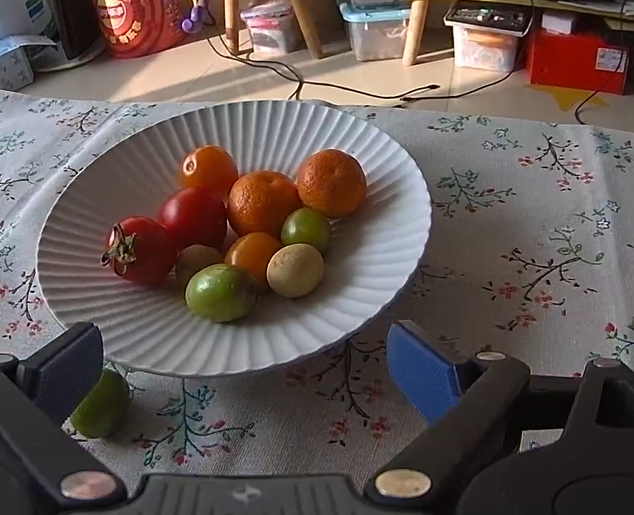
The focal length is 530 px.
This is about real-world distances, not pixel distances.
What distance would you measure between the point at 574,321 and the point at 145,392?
21.0cm

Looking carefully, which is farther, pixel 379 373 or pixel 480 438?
pixel 379 373

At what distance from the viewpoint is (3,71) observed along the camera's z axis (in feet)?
4.017

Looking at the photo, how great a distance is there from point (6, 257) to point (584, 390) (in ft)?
1.099

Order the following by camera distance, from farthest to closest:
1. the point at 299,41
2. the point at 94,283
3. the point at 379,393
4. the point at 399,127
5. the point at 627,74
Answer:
1. the point at 299,41
2. the point at 627,74
3. the point at 399,127
4. the point at 94,283
5. the point at 379,393

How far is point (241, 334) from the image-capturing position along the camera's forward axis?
232 millimetres

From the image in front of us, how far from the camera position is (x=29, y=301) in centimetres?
28.3

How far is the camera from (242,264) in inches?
10.11

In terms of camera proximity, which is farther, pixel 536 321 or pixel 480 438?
pixel 536 321

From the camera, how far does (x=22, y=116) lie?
18.28 inches

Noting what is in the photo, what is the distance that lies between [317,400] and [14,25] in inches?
62.22

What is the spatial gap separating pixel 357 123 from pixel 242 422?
7.26 inches

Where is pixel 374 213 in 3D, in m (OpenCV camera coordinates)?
(0.030, -0.022, 0.276)

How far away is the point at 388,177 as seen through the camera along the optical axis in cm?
28.5

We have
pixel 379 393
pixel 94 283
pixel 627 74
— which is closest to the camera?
pixel 379 393

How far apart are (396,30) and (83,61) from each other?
85.5 cm

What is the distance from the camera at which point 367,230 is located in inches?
10.62

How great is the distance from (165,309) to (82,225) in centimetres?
7.7

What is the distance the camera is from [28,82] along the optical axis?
4.207 ft

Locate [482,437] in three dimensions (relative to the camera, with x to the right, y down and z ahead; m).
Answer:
(0.024, 0.026, 0.071)

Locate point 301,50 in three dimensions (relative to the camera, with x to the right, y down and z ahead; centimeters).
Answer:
(-2.9, -49.7, 122.2)

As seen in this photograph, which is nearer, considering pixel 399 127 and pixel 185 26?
pixel 399 127

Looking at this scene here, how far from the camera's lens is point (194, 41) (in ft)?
4.354
